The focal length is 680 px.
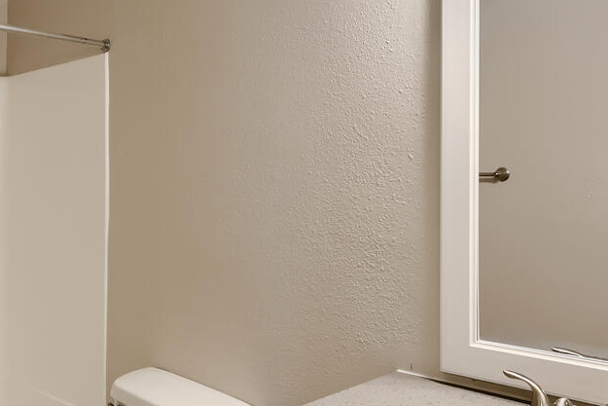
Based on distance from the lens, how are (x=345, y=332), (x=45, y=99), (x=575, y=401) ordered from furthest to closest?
(x=45, y=99) → (x=345, y=332) → (x=575, y=401)

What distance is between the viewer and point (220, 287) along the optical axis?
2.09m

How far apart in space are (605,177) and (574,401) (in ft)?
1.42

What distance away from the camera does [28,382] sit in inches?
108

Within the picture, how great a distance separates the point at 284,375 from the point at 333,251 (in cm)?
40

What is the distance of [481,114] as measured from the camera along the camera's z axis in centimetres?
155

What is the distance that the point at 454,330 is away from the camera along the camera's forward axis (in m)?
1.56

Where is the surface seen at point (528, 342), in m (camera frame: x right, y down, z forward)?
(0.45, 0.28, 1.49)

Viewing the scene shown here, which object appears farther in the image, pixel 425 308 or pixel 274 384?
pixel 274 384

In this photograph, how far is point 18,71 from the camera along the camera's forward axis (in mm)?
2960

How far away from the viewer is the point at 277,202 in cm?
193

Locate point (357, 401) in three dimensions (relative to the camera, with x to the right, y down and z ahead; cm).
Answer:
(10, 42, 149)

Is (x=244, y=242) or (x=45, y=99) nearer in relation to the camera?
(x=244, y=242)

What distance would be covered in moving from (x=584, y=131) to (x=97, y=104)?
1.72 m

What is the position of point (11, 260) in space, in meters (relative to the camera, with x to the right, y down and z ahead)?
(-1.30, 0.25, 2.87)

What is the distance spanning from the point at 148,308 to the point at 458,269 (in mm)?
1180

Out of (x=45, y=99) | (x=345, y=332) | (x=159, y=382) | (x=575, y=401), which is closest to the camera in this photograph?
(x=575, y=401)

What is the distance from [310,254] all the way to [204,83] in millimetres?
669

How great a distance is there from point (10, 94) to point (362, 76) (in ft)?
6.21

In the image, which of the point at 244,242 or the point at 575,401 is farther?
the point at 244,242

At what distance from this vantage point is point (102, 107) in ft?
8.15

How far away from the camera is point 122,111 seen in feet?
7.93

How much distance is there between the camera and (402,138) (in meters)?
1.67
